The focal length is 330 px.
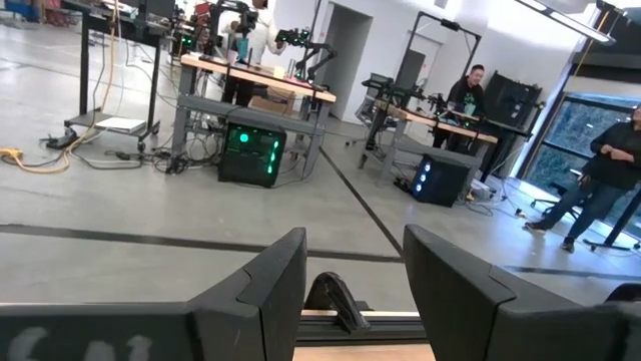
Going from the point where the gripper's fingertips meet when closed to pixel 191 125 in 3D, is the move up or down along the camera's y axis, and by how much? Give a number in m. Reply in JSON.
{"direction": "up", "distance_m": 0.473}

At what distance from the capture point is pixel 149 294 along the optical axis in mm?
1372

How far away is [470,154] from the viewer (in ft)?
12.131

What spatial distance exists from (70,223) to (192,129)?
114.2 cm

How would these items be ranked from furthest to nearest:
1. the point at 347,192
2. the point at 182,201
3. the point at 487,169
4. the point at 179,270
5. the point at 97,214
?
the point at 487,169 > the point at 347,192 > the point at 182,201 > the point at 97,214 > the point at 179,270

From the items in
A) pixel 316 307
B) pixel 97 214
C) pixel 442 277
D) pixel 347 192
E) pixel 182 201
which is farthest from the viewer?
pixel 347 192

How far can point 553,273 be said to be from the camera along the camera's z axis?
2.766 metres

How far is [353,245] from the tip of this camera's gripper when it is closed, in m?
2.160

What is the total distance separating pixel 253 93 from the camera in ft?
9.236

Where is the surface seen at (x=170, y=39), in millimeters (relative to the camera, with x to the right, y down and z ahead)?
(-1235, -1163, 2599)

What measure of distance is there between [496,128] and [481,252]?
192.8 cm

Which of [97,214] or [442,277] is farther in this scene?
[97,214]

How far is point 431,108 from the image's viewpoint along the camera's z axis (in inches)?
140.23

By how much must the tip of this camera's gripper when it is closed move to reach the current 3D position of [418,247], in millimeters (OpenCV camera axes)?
(16, -1, -19)

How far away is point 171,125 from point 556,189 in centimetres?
517.0

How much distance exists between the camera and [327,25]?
15.774 ft

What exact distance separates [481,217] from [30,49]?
6.042 m

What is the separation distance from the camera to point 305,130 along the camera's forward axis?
2672 millimetres

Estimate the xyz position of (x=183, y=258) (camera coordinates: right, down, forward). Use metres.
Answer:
(-0.706, 0.375, 1.631)

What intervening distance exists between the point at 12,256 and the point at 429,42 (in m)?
5.097

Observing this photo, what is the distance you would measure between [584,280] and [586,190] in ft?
3.170

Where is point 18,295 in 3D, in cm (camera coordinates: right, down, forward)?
(-113.9, 41.6, 120.1)

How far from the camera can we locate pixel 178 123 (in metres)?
2.400

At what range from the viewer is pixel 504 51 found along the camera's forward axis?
15.836 ft

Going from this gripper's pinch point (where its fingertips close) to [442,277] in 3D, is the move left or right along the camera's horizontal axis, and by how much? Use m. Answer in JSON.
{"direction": "right", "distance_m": 0.018}

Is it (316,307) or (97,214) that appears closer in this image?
(316,307)

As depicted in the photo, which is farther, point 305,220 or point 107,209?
point 305,220
